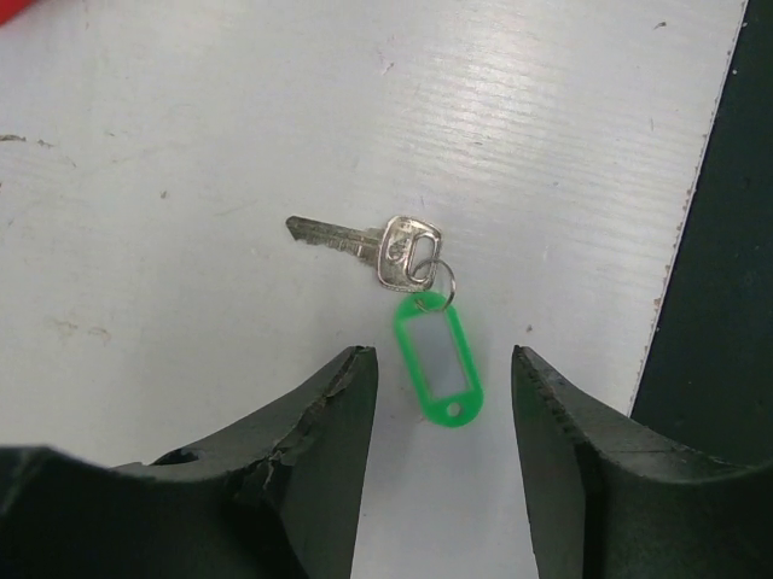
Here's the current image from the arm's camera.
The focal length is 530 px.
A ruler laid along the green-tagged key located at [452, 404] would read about 4.8cm.
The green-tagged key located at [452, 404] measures 2.2cm across.
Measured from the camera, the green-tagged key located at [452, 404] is 18.1cm away.
